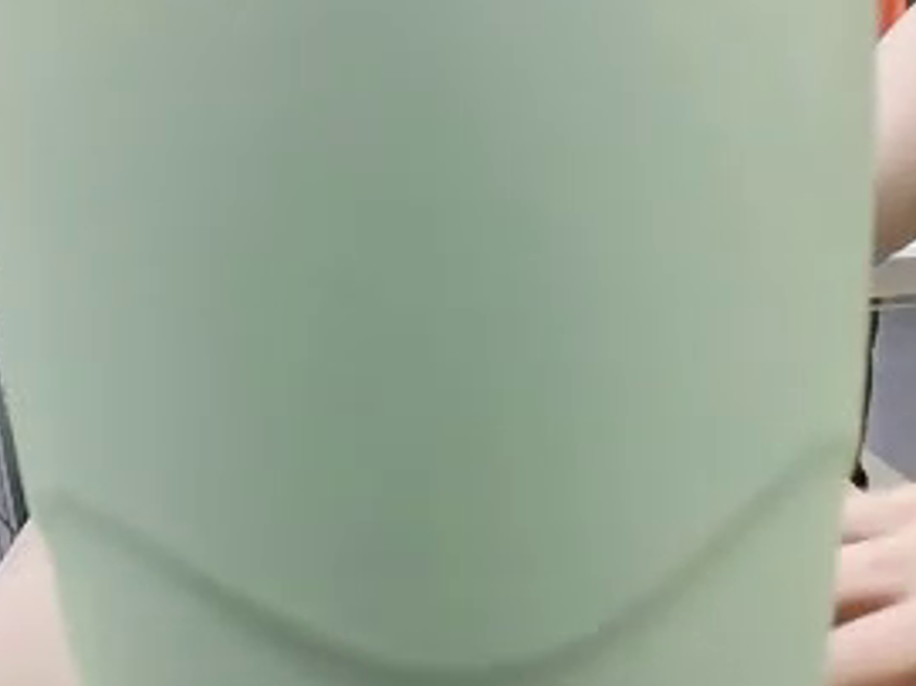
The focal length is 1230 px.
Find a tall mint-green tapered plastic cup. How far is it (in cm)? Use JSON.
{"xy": [424, 187], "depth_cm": 6.5}
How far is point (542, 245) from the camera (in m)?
0.067
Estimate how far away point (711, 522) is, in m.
0.075
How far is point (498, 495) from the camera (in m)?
0.071
